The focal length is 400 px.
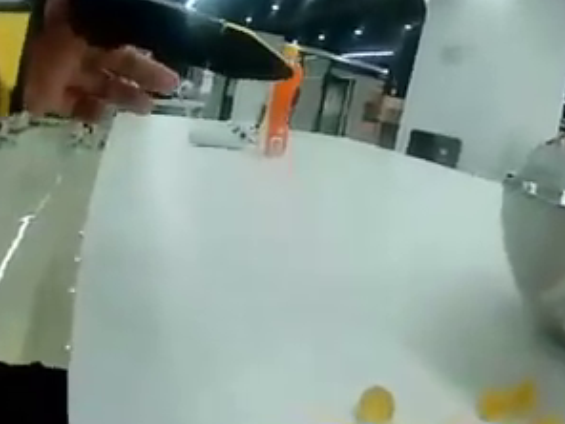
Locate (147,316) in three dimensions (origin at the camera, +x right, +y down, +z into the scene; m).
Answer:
(-0.075, 0.053, 0.206)

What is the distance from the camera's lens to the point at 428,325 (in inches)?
9.36

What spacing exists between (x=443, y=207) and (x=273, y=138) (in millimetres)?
372

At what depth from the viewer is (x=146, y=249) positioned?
11.39 inches

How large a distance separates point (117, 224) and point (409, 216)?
37.3 centimetres

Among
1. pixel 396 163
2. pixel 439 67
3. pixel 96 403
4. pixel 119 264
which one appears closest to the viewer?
pixel 96 403

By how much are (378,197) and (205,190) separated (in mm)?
281

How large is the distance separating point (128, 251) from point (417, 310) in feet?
0.691

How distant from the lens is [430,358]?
19.9cm

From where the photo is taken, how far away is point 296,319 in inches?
8.93

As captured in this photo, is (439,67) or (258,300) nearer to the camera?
(258,300)

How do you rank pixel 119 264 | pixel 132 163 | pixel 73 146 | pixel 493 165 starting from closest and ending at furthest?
1. pixel 119 264
2. pixel 132 163
3. pixel 493 165
4. pixel 73 146

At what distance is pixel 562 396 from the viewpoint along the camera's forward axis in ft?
0.533

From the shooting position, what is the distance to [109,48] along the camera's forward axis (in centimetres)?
21.4

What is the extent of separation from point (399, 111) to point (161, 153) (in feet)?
11.676

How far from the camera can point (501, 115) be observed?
2664mm

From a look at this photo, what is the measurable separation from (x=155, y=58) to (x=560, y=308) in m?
0.274

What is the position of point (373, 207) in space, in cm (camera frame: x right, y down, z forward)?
(12.3, -0.7, 53.9)

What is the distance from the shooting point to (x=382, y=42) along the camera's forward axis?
550.4 centimetres

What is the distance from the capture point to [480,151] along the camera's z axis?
8.955 feet

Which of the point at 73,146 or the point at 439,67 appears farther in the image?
the point at 73,146

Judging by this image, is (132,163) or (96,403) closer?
(96,403)

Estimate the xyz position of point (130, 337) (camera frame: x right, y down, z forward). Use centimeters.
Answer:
(-7.9, 5.9, 18.5)
